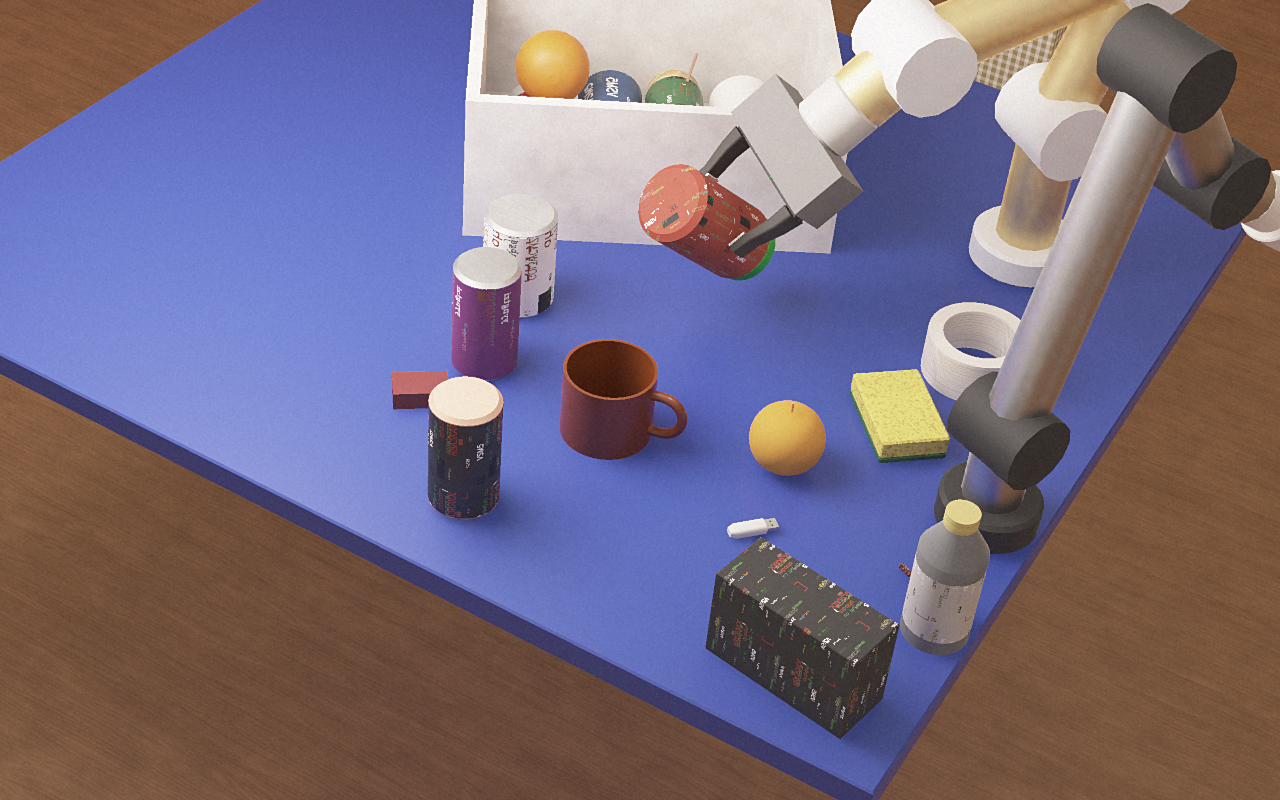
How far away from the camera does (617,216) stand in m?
2.165

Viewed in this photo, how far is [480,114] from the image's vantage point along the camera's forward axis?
207.7 centimetres

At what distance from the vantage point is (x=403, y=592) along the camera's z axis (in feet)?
9.206

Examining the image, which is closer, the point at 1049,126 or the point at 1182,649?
the point at 1049,126

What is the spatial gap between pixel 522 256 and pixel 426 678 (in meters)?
0.863

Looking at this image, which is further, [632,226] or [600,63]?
[600,63]

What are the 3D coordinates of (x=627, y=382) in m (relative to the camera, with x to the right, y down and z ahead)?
(-0.012, -0.017, 1.966)

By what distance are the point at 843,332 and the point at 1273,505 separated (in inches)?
49.66

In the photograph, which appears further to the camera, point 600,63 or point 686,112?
point 600,63

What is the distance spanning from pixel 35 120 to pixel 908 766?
1.989m

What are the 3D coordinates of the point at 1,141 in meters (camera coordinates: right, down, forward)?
(-1.124, -0.455, 3.555)

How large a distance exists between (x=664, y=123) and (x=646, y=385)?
30.8cm

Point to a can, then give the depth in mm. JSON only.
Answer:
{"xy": [528, 242], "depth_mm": 2008}

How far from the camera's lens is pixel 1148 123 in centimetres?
162.8

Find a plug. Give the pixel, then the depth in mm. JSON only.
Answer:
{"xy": [752, 528], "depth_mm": 1851}

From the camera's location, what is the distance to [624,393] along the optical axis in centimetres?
197.7

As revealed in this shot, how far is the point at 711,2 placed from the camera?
232.1 cm

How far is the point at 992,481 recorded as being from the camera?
1.831 m

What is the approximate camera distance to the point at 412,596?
2.802 m
